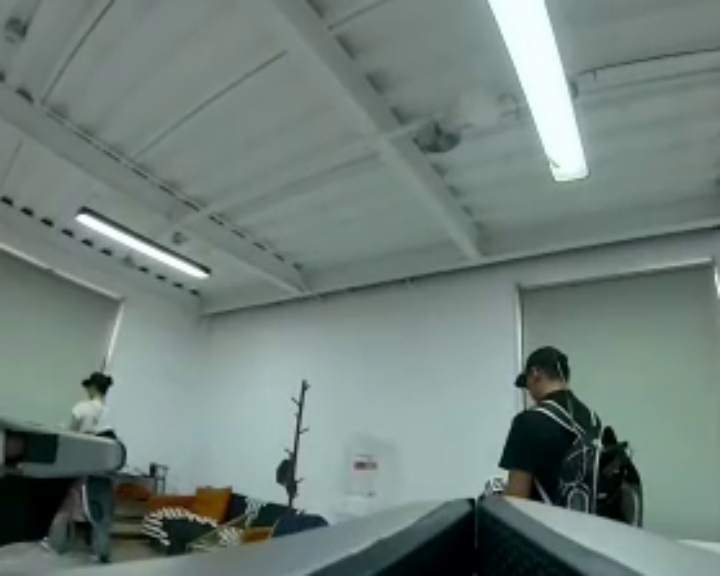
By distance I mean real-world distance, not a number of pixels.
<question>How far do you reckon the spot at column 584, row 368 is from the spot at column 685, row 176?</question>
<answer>151 cm.</answer>
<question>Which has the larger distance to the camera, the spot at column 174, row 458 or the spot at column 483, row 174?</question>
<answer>The spot at column 174, row 458.</answer>
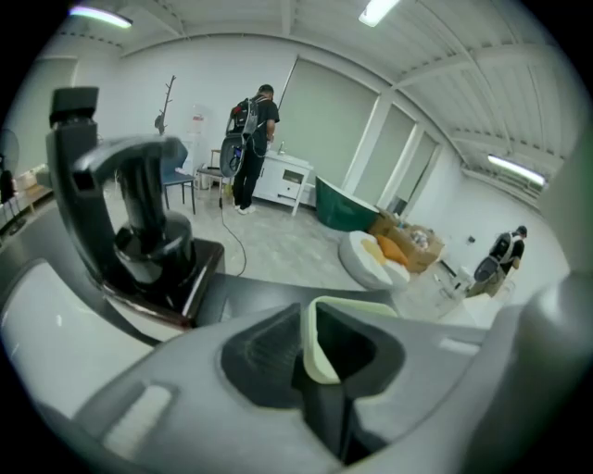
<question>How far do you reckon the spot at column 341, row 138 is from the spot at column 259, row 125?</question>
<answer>155 cm.</answer>
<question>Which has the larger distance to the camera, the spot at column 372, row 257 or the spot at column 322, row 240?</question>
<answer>The spot at column 322, row 240.</answer>
